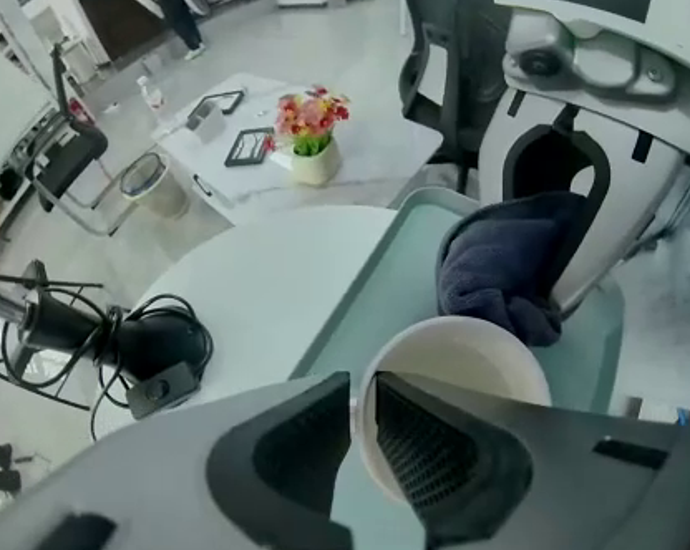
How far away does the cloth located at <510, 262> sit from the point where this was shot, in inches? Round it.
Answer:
4 inches
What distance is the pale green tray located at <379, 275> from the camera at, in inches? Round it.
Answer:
9 inches
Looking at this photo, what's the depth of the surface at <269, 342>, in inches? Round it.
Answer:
8 inches
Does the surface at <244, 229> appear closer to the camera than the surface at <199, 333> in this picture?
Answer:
No
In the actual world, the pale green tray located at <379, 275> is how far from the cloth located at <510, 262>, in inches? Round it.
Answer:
5 inches
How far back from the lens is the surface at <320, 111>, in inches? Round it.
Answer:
16 inches
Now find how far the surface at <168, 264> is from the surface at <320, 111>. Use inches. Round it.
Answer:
39 inches
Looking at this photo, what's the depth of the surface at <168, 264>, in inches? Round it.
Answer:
40 inches
